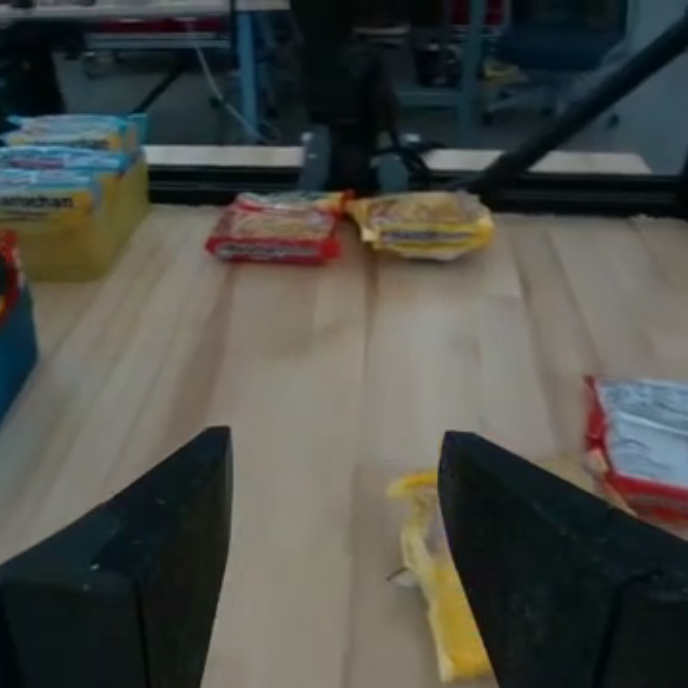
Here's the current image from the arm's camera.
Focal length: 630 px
Prompt: longest dimension the yellow packet @ x=419, y=224
Response: around 5.0 inches

